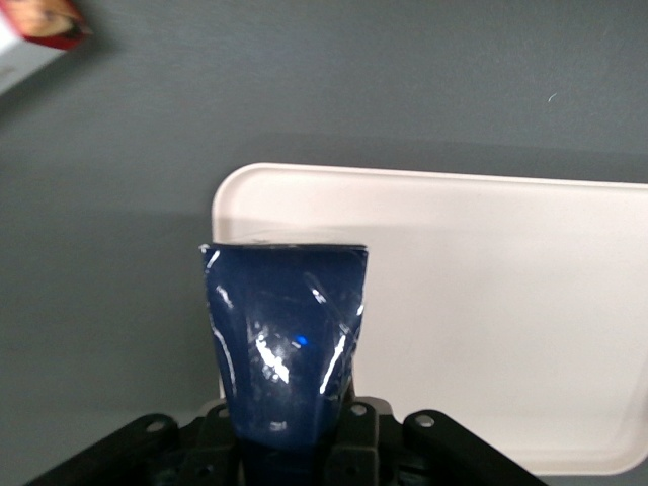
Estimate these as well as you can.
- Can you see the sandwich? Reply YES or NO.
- NO
- Let me know the depth of the surface at [357, 211]. Round it.
- approximately 25 centimetres
- What's the camera's distance to the tray near [486, 305]? Round it.
- approximately 27 centimetres
- The surface at [257, 296] vs the surface at [582, 220]: is the first one nearer the camera? Reply YES or NO.
- YES
